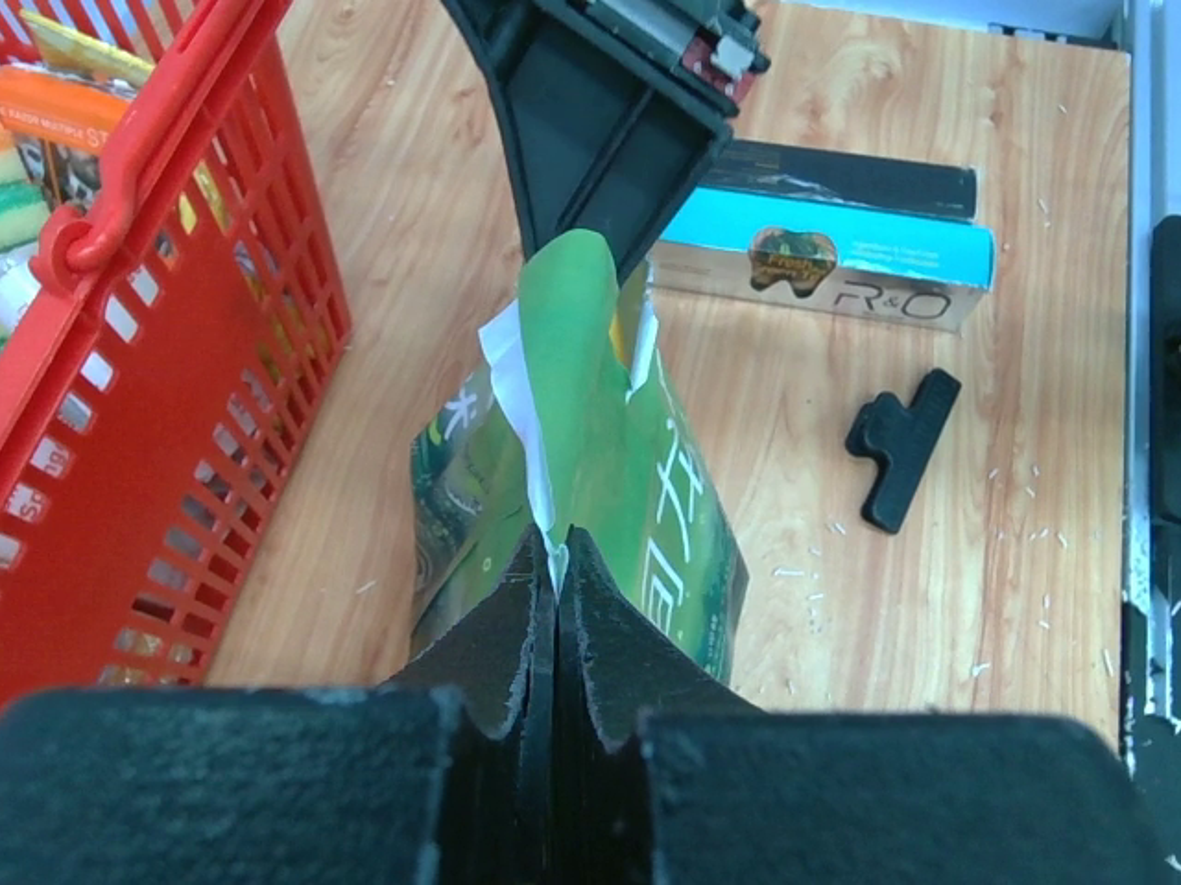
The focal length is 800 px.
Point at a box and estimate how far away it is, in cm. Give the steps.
Pixel: (829, 231)
Edge pixels: (815, 308), (839, 153)
Apparent size = sqrt((839 - 815)^2 + (308 - 153)^2) = 157 px
Actual size: about 9.0 cm
Depth = focal length * actual size / apparent size = 800 * 9.0 / 157 = 45.9 cm
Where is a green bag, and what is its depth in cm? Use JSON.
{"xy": [558, 447], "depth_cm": 13.0}
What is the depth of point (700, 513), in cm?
20.9
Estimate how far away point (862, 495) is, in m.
0.436
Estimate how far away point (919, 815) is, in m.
0.031
